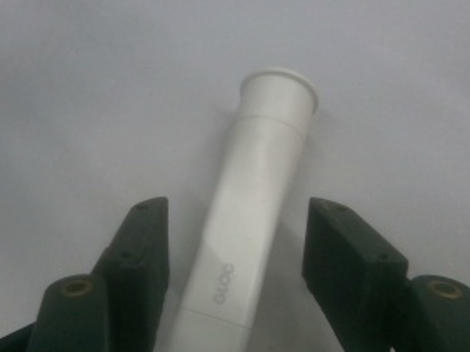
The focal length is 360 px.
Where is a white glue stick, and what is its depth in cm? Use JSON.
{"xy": [279, 99], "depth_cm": 11.0}
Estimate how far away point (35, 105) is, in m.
0.146
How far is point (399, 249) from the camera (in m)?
0.113
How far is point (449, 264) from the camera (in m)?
0.110
